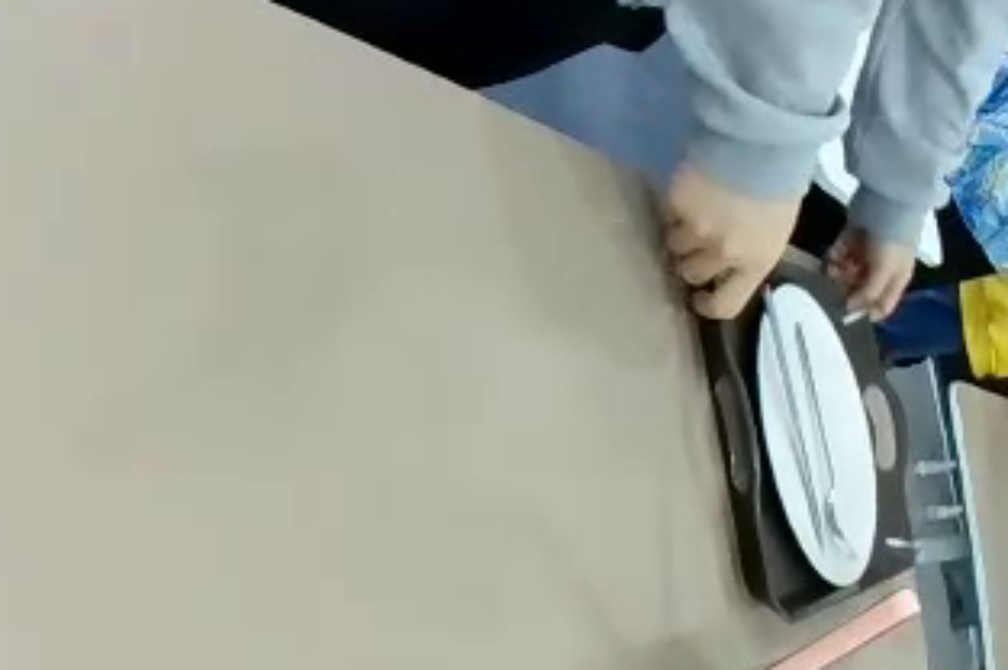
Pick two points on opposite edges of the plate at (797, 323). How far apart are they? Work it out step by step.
Actual size ≈ 25.1 cm
Opposite edges: (792, 289), (841, 584)
Apparent size = √((841 - 792)² + (584 - 289)²) = 299 px
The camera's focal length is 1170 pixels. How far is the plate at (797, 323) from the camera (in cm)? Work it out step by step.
Depth = focal length × actual size / apparent size = 1170 × 25.1 / 299 = 98.2 cm
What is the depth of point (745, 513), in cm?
82.2
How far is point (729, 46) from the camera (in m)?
0.637
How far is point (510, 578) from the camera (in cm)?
58.8
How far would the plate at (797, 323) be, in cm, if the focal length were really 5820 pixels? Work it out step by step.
Depth = focal length × actual size / apparent size = 5820 × 25.1 / 299 = 488.6 cm
